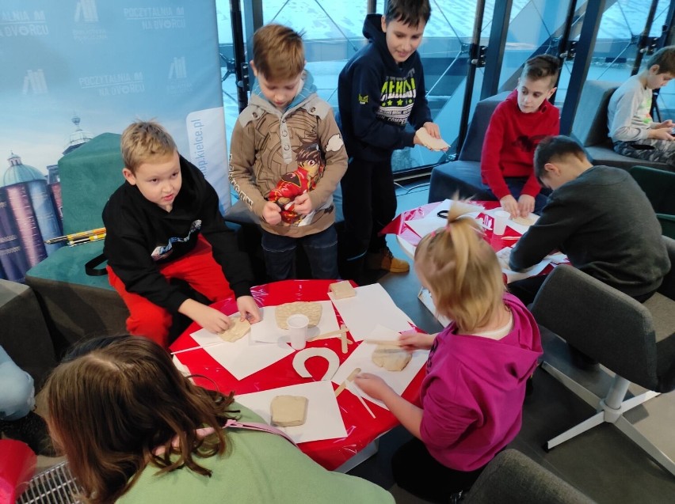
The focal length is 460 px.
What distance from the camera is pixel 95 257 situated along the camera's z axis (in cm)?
238

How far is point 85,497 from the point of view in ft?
3.14

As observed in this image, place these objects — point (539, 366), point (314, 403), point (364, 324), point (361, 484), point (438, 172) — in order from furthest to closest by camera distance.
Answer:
point (438, 172)
point (539, 366)
point (364, 324)
point (314, 403)
point (361, 484)

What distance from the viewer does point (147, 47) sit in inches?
105

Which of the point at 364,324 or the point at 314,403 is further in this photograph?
the point at 364,324

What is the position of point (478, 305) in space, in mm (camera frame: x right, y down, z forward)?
(352, 133, 1156)

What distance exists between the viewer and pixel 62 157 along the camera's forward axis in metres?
2.46

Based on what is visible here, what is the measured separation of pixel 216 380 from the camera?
4.63 feet

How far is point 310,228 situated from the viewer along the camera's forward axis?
2.26 metres

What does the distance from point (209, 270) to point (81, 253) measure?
811mm

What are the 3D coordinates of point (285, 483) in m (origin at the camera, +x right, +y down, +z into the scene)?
(-0.10, 0.46, 0.91)

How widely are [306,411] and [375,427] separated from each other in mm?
200

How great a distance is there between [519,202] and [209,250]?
1.68 m

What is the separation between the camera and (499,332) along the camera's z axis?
1.24 m

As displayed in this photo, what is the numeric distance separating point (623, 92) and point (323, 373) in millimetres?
3876

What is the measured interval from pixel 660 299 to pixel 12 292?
300 cm

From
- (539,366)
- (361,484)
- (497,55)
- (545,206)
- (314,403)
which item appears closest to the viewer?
(361,484)

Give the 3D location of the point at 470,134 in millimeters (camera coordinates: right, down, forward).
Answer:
(1083, -957, 3770)

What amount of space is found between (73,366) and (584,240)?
193 cm

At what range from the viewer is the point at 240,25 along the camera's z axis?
3240mm

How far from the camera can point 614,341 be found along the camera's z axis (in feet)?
5.52

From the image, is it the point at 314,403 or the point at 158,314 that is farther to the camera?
the point at 158,314

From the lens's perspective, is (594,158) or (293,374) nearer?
(293,374)
